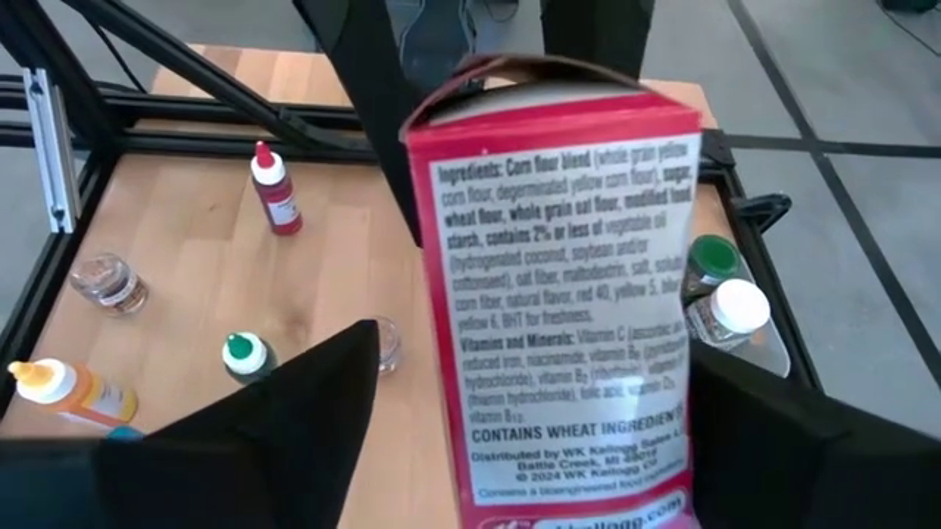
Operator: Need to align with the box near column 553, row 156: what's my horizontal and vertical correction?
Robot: right: 0.1 cm, up: 4.7 cm
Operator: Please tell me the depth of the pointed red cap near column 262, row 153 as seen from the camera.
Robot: 41.6 cm
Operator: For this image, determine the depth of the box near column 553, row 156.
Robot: 6.2 cm
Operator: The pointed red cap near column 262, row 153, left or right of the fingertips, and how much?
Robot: left: 19.2 cm
